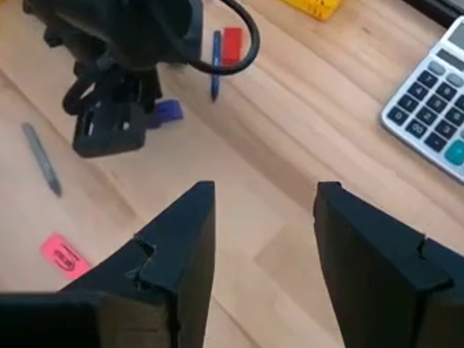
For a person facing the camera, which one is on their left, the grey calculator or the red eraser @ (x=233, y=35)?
the grey calculator
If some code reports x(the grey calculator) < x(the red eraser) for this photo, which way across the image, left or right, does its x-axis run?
left
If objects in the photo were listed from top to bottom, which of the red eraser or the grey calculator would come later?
the grey calculator
